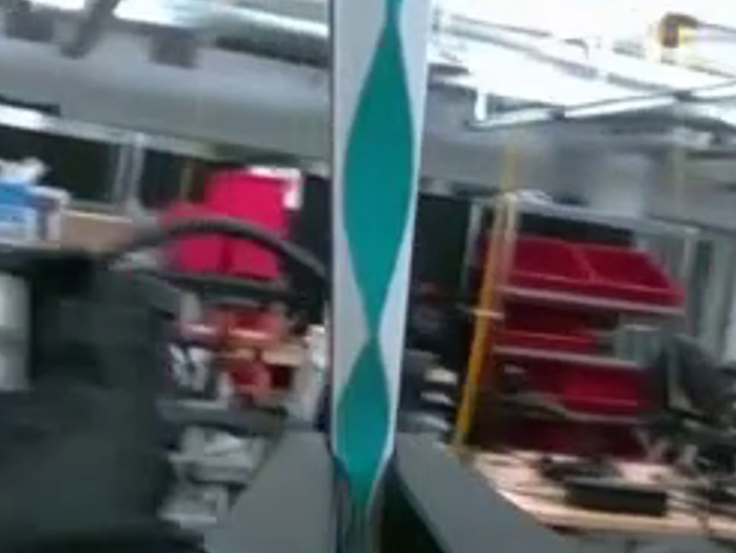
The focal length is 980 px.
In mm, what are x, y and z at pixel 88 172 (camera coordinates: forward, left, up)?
(4299, 1267, 468)

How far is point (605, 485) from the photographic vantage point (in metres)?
2.50

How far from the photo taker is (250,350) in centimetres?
228.0

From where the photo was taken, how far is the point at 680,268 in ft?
18.00

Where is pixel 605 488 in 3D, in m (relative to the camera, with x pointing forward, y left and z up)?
(2.494, -0.584, -0.531)

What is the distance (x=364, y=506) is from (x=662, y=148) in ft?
18.57

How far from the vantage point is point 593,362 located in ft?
16.37

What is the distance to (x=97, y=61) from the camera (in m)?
4.92

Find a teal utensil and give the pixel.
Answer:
(389, 94)

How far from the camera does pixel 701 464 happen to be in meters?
2.83

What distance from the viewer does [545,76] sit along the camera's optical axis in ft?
17.38

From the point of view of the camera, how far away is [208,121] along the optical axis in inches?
198.63

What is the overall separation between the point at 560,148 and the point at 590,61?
473mm

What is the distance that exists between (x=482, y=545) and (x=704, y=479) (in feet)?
9.39

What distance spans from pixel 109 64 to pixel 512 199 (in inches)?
87.28
